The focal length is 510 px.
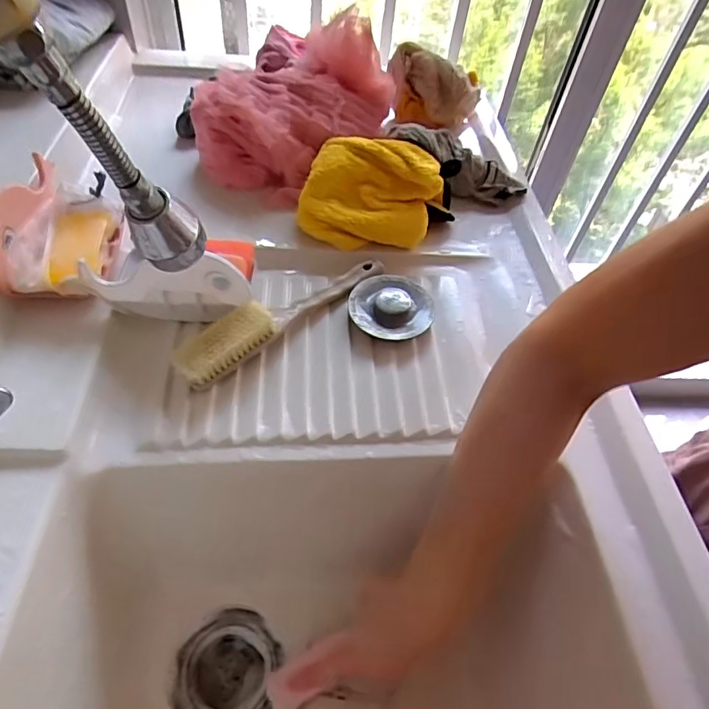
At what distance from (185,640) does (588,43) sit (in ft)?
3.465

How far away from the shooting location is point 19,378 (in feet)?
1.302

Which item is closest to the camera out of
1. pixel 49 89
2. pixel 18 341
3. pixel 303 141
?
pixel 49 89

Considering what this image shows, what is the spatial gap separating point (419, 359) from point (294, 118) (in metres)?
0.314

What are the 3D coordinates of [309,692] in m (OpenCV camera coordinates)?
(-0.041, 0.310, 0.466)

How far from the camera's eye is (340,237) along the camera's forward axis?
543 millimetres

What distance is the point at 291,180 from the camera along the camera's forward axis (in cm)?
59.6

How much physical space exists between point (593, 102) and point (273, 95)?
75.1 cm

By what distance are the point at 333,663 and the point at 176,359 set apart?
0.309 metres

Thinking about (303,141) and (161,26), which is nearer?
(303,141)

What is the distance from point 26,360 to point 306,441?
233 millimetres

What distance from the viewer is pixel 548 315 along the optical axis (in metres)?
0.325

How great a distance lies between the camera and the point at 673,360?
0.276 meters

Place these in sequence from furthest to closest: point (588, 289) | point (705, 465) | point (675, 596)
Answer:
point (705, 465), point (675, 596), point (588, 289)

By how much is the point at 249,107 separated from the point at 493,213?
12.03 inches

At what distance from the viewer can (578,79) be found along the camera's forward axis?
3.083 ft

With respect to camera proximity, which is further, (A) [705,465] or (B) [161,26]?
(B) [161,26]

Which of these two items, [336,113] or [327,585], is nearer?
[327,585]

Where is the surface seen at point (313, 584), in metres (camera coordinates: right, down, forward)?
(-0.041, 0.235, 0.516)

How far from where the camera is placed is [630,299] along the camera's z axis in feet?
0.876

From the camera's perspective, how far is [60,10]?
0.648 metres

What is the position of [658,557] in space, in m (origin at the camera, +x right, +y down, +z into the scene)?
(0.218, 0.145, 0.363)

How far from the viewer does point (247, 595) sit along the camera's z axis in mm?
511
